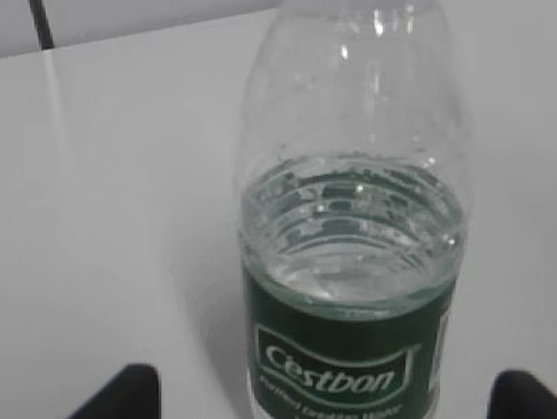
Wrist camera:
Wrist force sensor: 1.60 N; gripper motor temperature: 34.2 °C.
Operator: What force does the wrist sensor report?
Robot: 1.60 N
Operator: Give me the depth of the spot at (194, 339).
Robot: 260 mm.
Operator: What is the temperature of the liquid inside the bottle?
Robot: The temperature of the liquid cannot be determined from a photo.
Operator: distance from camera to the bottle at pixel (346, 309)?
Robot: 162 mm.
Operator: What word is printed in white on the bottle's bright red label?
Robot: The bottle's label is dark green rather than red, and the word printed on it is "Cestbon".
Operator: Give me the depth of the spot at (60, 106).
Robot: 398 mm.
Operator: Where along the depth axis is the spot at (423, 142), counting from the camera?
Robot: 358 mm.
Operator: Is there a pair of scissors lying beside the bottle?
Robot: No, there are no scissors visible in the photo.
